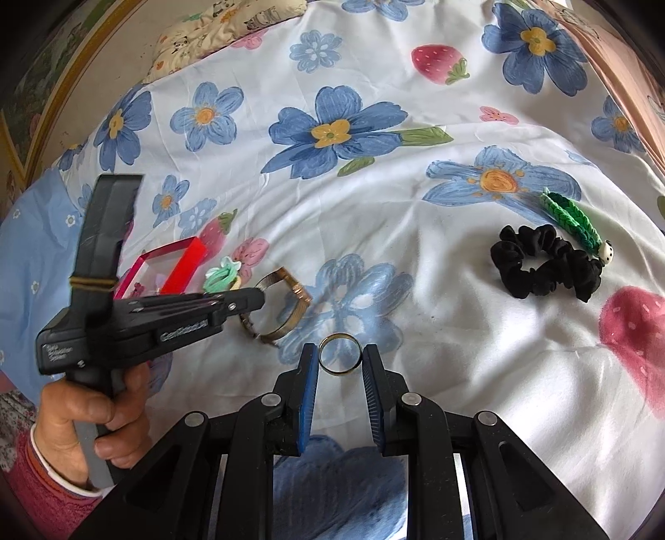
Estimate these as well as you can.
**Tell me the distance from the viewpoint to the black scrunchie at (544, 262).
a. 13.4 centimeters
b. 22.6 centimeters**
a

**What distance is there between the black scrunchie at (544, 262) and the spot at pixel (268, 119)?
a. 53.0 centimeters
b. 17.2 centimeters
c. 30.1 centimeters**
a

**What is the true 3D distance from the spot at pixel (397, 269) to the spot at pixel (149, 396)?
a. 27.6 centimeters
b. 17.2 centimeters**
a

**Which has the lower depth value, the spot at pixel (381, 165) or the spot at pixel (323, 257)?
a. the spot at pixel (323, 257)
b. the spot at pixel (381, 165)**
a

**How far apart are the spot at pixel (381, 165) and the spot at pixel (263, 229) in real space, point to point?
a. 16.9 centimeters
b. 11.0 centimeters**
a

